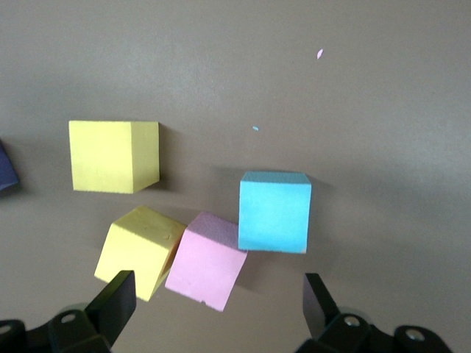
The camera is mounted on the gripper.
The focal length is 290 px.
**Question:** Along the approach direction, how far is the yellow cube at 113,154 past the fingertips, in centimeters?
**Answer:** 9.3 cm

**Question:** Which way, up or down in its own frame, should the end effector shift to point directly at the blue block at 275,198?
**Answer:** up

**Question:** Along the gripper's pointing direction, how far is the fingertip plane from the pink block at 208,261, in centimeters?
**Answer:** 9.2 cm

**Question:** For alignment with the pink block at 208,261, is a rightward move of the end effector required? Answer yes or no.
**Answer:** no

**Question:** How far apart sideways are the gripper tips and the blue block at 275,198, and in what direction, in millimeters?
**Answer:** right: 42 mm

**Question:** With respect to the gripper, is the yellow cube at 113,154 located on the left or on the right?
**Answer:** left

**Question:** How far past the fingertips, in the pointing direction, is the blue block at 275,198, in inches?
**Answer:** 3.1 in

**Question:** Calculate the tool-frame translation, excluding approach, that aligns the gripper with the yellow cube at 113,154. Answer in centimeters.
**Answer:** left: 9.9 cm, then up: 7.7 cm

